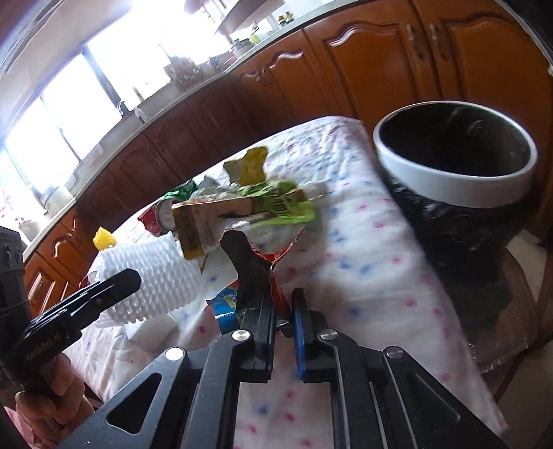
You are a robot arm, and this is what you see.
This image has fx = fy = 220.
[request] What distance separates the spot at pixel column 438, row 122 from the camera (mm)? Answer in a sentence.
[reply] That's 216 millimeters.
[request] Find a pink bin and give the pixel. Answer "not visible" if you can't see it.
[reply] not visible
[request] What is the true 3D distance from the spot at pixel column 129, row 369 to the bin near column 456, row 160 (mm)? Tell me briefly. Answer "not visible" if you can't see it.
[reply] Close to 505 millimeters.
